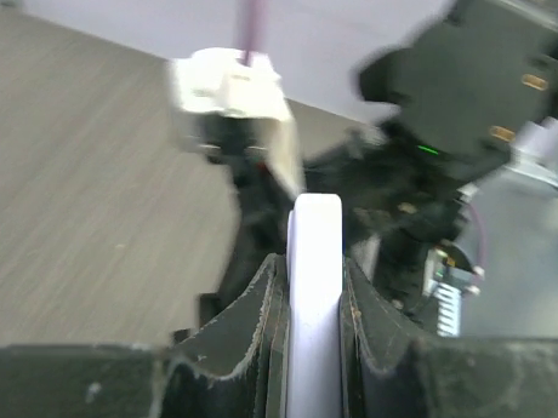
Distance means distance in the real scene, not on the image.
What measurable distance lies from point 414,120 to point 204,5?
2.260 feet

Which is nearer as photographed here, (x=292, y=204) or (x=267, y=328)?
(x=267, y=328)

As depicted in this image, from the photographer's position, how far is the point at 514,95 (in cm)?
16.4

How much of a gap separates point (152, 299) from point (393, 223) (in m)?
0.359

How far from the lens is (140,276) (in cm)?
55.5

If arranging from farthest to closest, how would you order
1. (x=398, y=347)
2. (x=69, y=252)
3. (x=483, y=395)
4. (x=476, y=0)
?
(x=69, y=252), (x=476, y=0), (x=398, y=347), (x=483, y=395)

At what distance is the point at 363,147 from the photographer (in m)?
0.249

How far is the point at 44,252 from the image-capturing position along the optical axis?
558 mm

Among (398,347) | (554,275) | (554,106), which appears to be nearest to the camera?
(398,347)

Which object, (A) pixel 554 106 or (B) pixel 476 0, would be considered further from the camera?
(A) pixel 554 106

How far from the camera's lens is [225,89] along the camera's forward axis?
0.624 ft

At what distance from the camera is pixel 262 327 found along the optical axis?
8.7 centimetres

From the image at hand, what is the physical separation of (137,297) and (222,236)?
12.6cm

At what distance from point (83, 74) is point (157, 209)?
0.978 feet

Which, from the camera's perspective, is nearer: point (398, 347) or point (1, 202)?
point (398, 347)

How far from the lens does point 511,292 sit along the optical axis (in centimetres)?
61.3

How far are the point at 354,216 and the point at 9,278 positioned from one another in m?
0.438

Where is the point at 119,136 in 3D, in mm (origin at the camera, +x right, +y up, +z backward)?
(-223, 103, -692)

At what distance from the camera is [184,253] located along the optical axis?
0.583 m

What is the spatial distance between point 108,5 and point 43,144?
0.310 m

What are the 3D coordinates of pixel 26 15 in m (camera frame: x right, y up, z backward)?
(-0.429, 0.331, -0.845)

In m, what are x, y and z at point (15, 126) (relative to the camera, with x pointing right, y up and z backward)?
(-0.356, 0.112, -0.675)

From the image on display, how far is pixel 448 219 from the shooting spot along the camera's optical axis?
50.9 cm
